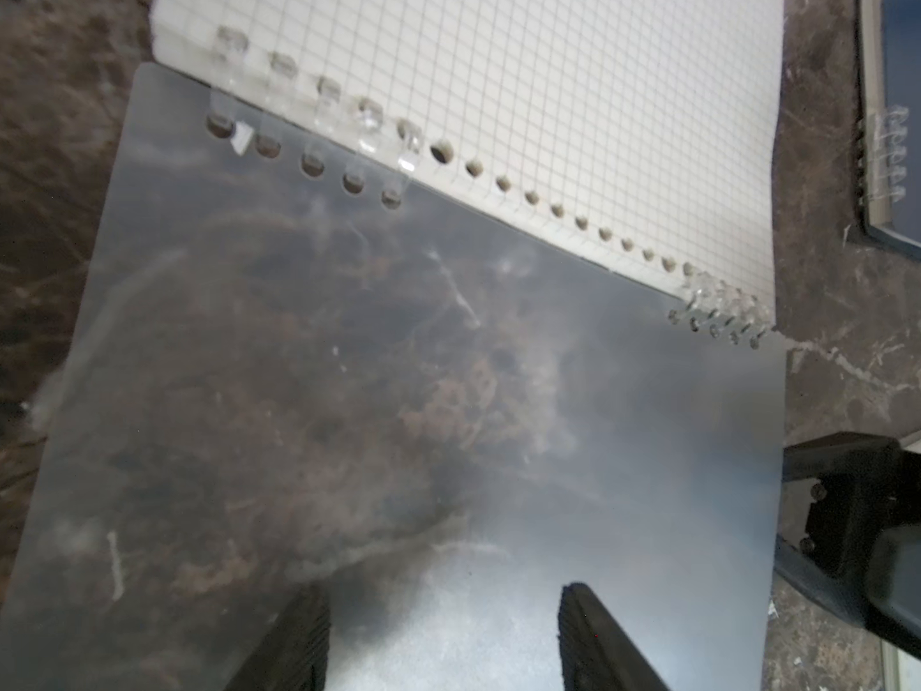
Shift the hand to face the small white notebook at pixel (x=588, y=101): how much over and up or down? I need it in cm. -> Right 4.7 cm and up 9.6 cm.
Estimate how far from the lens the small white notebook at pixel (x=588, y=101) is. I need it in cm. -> 13.7 cm.
